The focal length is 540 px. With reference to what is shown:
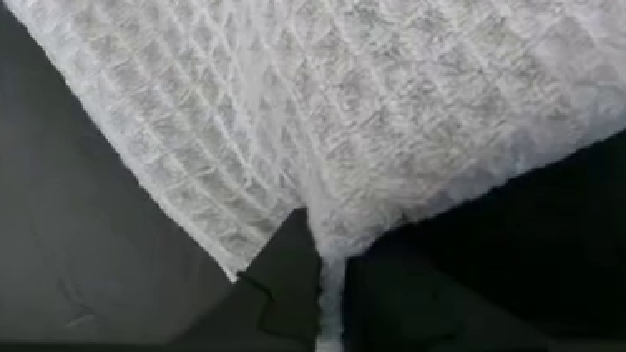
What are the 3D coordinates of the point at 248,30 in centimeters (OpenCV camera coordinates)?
(-1.3, -2.8, 10.0)

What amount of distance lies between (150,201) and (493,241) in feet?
0.26

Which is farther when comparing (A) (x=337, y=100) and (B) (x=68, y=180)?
(B) (x=68, y=180)

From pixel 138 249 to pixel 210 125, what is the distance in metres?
0.04

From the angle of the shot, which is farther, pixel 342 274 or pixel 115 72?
pixel 115 72

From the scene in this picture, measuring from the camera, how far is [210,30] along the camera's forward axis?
0.11 meters

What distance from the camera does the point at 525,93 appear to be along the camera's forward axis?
0.08 m

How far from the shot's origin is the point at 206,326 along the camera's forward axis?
0.203ft

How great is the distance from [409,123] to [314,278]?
0.094 ft

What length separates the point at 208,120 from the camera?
0.362 feet

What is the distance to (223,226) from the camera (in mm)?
111

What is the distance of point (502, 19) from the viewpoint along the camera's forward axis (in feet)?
0.27

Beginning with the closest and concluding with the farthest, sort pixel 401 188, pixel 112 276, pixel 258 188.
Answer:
pixel 401 188 < pixel 258 188 < pixel 112 276

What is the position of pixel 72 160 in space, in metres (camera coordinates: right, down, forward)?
(-0.065, -0.004, 0.140)

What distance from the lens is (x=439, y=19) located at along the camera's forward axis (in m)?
0.08

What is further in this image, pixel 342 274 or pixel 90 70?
pixel 90 70

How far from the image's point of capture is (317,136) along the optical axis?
0.302 ft

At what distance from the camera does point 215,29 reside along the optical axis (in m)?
0.11

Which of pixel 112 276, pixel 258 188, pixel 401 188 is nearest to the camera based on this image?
pixel 401 188

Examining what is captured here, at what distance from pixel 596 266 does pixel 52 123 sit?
0.13m

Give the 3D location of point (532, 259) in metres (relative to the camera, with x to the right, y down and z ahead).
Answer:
(0.038, 0.014, 0.098)

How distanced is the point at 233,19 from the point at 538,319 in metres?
0.08
